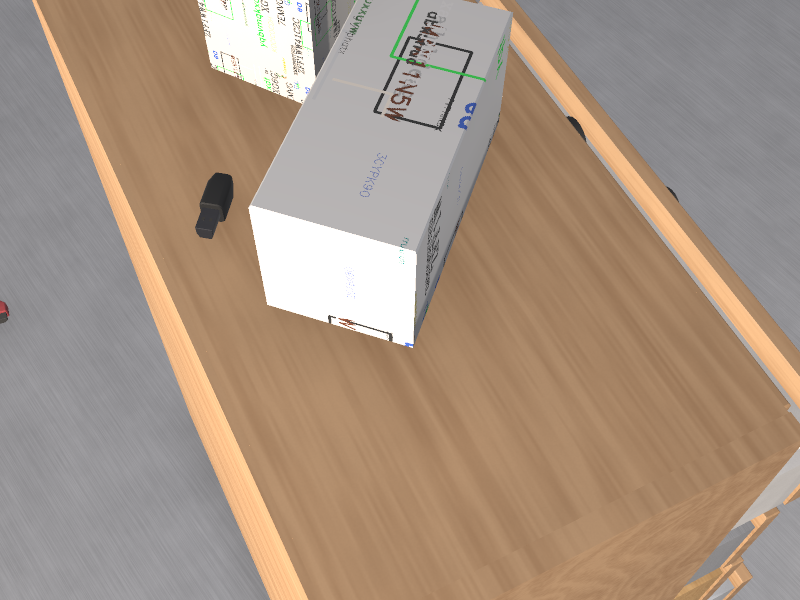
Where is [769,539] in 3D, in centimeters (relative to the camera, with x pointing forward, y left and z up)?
(103.0, -37.2, -24.1)

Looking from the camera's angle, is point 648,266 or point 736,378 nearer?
point 736,378

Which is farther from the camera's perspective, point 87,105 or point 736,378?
point 87,105

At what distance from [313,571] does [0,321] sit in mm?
872

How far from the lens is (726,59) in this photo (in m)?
1.39

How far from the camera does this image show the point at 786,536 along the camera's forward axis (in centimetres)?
103.2

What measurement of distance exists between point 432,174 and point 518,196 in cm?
9.6

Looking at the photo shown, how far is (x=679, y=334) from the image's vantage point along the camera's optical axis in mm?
446

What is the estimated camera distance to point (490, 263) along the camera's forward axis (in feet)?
1.52

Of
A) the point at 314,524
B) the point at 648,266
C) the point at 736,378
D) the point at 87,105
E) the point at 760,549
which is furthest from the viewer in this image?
the point at 760,549

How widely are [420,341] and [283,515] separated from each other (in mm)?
96

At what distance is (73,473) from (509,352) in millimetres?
749

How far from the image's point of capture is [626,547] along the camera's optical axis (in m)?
0.43

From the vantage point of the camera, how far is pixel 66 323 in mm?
1158

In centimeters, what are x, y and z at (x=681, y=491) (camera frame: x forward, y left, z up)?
(40.7, -11.2, -7.6)

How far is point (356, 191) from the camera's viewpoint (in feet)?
1.29

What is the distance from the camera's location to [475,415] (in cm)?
42.4
